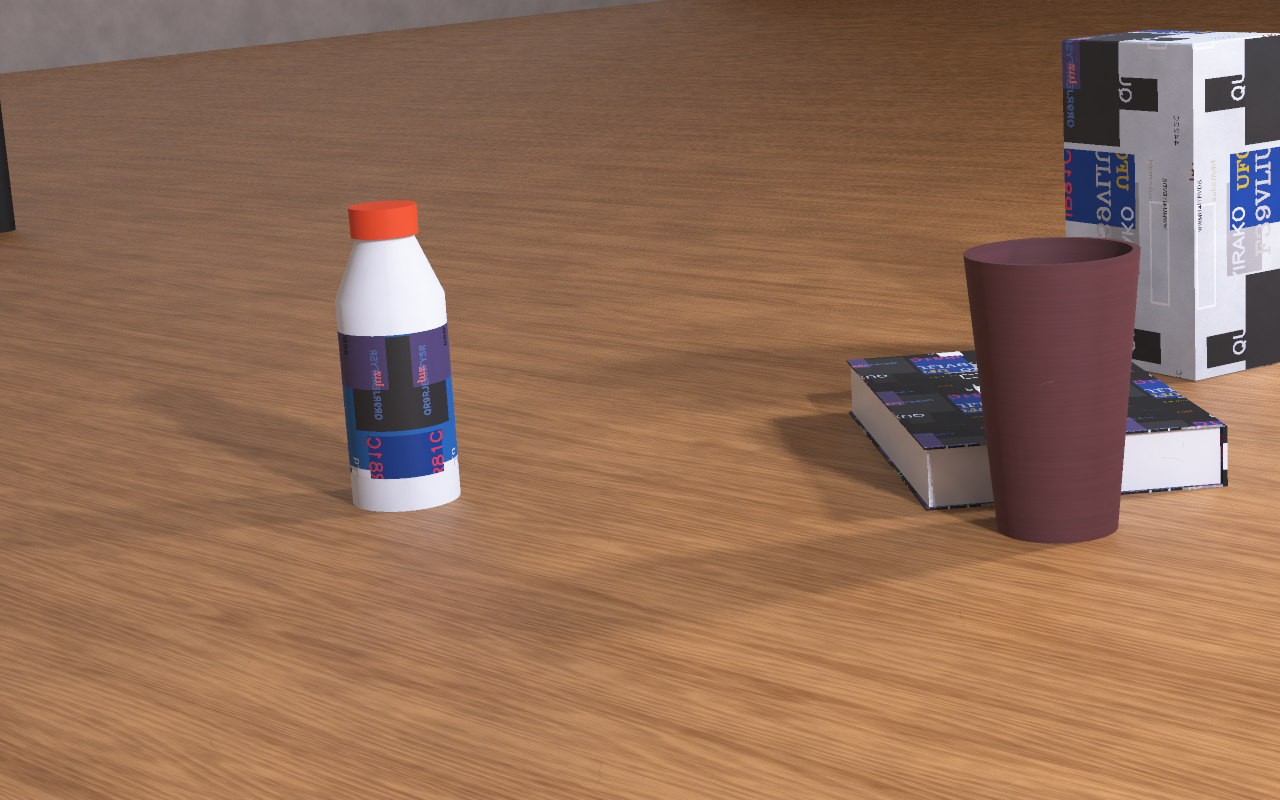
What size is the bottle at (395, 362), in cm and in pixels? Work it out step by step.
Physical size ≈ 13.7 cm
Edge pixels: (381, 201), (408, 510)
Apparent size = √((408 - 381)² + (510 - 201)²) = 310 px
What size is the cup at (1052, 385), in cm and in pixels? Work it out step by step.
Physical size ≈ 12.7 cm
Edge pixels: (1052, 237), (1052, 543)
Apparent size = 543 - 237 = 306 px
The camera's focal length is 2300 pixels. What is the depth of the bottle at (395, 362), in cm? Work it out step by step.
Depth = focal length · physical size / apparent size = 2300 · 13.7 / 310 = 101.6 cm
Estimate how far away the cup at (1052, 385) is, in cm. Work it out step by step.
Depth = focal length · physical size / apparent size = 2300 · 12.7 / 306 = 95.5 cm
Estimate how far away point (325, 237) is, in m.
1.882
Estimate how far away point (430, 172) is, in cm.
228.8
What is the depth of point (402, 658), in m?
0.820
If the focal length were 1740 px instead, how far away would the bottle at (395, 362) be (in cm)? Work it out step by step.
Depth = focal length · physical size / apparent size = 1740 · 13.7 / 310 = 76.9 cm
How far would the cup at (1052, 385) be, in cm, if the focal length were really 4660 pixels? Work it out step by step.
Depth = focal length · physical size / apparent size = 4660 · 12.7 / 306 = 193.4 cm
